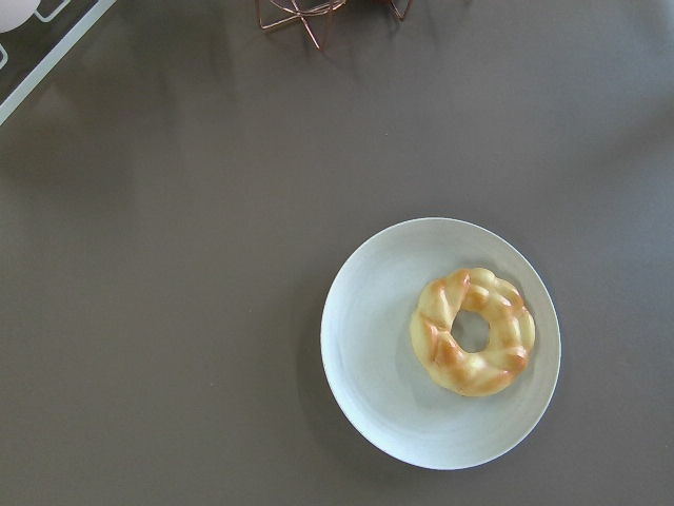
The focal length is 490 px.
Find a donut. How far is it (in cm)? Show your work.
Location: (480, 373)
Edge pixels: (444, 277), (500, 389)
Apparent span = √((500 - 444)² + (389 - 277)²) = 125 px
Real span ≈ 10.0 cm
Depth = focal length · real span / apparent span = 490 · 10.0 / 125 = 39.2 cm
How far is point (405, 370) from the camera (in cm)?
40.7
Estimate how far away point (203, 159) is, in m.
0.422
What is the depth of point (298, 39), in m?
0.457
